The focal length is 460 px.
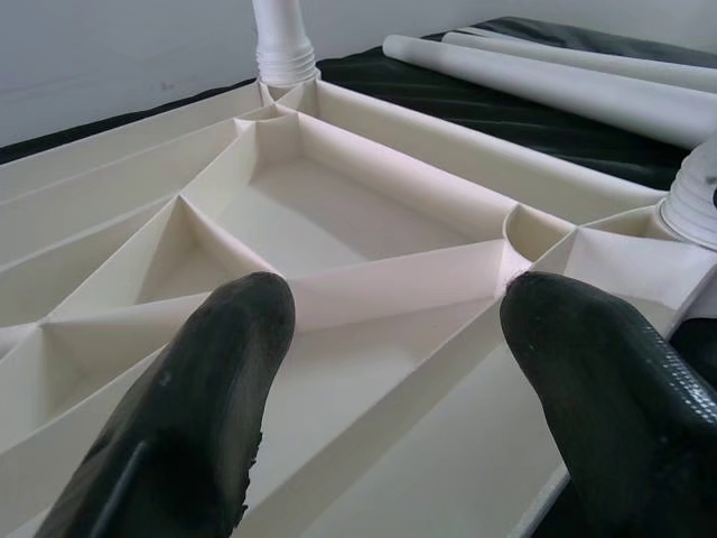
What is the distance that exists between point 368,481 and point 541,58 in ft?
1.401

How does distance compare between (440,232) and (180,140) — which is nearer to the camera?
(440,232)

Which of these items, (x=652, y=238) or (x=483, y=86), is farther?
(x=483, y=86)

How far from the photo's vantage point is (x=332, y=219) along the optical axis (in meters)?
0.260

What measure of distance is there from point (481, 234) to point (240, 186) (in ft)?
0.520

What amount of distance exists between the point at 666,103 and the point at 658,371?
329 mm

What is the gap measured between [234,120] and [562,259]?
0.236m

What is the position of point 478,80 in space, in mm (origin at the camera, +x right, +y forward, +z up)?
(112, 424, 179)

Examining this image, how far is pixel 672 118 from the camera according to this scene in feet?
0.982

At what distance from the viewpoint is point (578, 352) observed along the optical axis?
0.073m

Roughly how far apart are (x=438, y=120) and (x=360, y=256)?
116 millimetres

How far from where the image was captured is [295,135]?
312 mm

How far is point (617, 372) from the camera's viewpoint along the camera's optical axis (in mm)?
64

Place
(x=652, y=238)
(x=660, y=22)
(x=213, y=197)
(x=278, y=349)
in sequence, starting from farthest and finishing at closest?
(x=660, y=22)
(x=213, y=197)
(x=652, y=238)
(x=278, y=349)

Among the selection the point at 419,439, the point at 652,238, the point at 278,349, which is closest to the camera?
the point at 278,349

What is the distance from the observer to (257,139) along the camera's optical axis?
30.7 centimetres

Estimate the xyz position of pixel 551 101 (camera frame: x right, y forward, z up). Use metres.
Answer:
(0.161, 0.377, 0.141)

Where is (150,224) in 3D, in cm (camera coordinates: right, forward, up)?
(-10.5, 22.1, 2.1)

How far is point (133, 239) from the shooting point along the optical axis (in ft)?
0.698

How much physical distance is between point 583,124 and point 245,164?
0.262m

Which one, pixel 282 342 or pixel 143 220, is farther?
pixel 143 220

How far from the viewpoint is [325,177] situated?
0.972 ft

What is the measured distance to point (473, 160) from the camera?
272 millimetres
